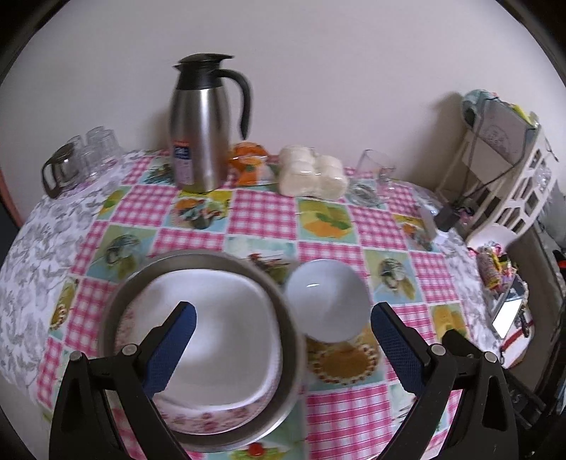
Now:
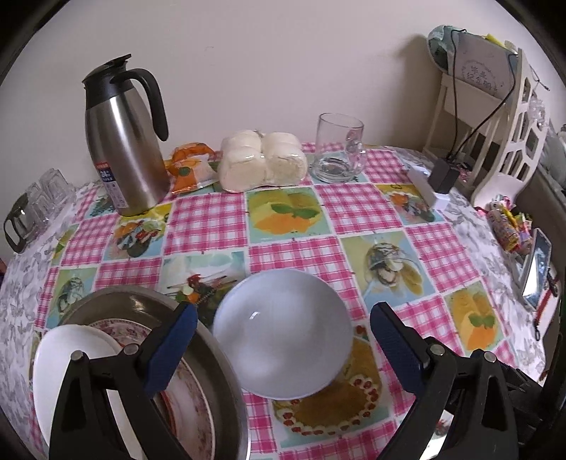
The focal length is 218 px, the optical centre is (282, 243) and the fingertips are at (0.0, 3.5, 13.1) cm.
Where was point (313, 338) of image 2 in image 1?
[342, 313]
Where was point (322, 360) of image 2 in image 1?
[346, 328]
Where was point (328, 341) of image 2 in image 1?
[352, 317]
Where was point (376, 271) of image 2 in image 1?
[384, 277]
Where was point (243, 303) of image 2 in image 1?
[303, 278]
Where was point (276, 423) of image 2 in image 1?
[308, 370]
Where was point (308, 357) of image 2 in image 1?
[337, 324]
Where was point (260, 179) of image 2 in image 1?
[309, 191]
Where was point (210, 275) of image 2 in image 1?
[267, 256]
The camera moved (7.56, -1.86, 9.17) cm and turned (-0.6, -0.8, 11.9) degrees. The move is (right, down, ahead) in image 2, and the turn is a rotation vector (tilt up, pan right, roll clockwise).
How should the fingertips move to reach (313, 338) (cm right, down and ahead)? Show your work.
In image 1: (342, 313)
Lens distortion: too large to triangulate
Depth by eye ≈ 19.5 cm
Right of the camera ≈ 3.0 cm
Down from the camera ≈ 9.2 cm
From the fingertips = (right, down, depth) − fingertips = (3.0, 9.2, 19.5) − (0.0, 3.5, 13.1) = (3.0, 5.7, 6.4) cm
Between the fingers? no
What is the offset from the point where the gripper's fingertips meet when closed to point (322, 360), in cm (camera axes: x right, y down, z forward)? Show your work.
In image 1: (346, 328)
Lens distortion: too large to triangulate
Depth by eye ≈ 16.8 cm
Right of the camera ≈ 3.5 cm
Down from the camera ≈ 10.2 cm
From the fingertips = (right, down, depth) − fingertips = (3.5, 10.2, 16.8) − (0.0, 3.5, 13.1) = (3.5, 6.7, 3.7) cm
Between the fingers? no
